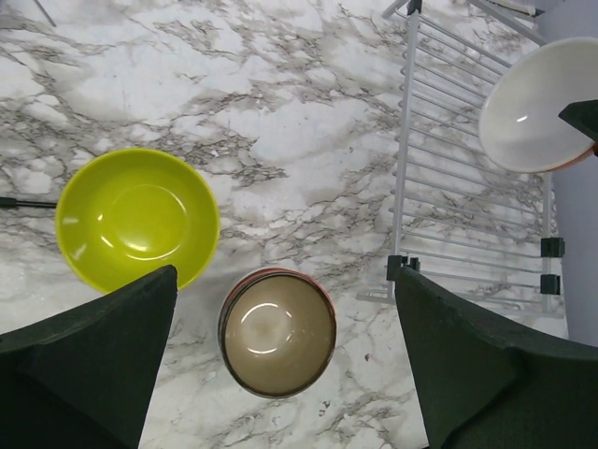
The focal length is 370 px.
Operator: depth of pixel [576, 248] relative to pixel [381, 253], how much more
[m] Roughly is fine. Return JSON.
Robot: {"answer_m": 0.18}
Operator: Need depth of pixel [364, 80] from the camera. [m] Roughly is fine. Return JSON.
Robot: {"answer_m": 0.52}
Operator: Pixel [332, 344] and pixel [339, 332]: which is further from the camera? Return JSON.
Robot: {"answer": "pixel [339, 332]"}
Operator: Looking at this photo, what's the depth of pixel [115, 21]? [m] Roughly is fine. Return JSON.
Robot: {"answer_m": 0.38}
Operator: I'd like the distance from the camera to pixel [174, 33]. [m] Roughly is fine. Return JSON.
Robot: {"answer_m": 0.41}
